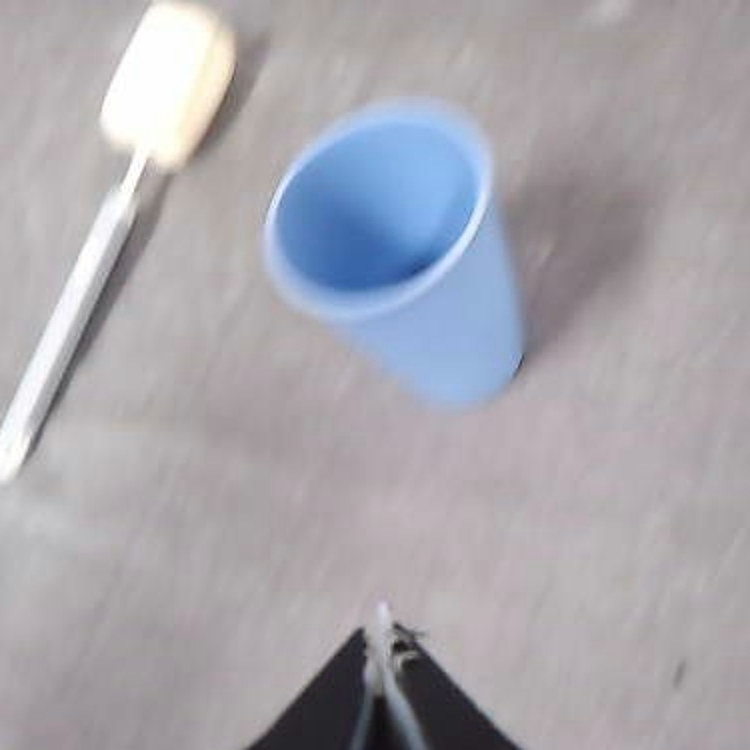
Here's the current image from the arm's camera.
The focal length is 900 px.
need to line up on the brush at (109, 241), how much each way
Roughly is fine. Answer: 0.15 m left and 0.01 m up
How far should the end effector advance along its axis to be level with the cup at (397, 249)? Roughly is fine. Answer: Around 0.27 m
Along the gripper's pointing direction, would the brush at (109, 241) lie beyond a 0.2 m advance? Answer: Yes
